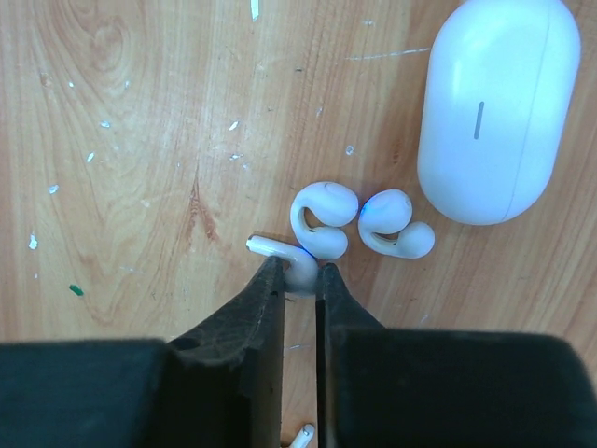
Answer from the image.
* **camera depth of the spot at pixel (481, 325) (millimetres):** 158
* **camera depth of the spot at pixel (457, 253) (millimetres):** 147
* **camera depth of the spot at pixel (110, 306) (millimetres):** 172
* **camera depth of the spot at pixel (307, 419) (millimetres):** 187
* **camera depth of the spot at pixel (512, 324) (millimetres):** 156
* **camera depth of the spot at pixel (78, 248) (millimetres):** 163
